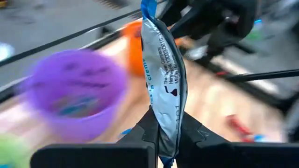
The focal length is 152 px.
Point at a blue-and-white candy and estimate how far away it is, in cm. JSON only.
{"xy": [163, 80], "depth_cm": 8.1}
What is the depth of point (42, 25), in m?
1.871
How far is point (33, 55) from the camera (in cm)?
152.4
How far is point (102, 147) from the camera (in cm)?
3.5
